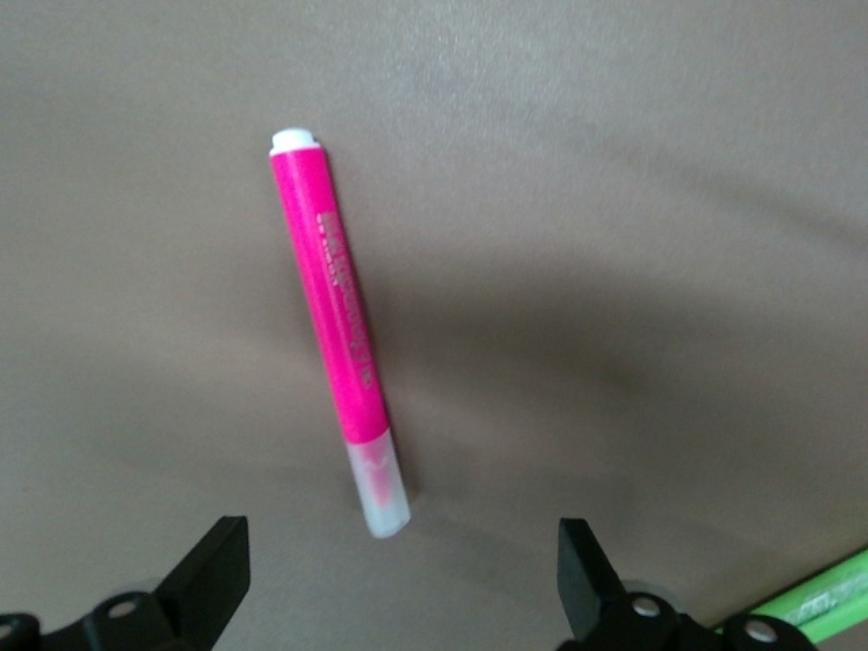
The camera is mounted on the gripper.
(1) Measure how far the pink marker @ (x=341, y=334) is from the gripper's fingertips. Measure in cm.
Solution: 6.5cm.
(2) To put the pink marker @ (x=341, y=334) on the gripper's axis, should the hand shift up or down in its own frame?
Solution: Up.
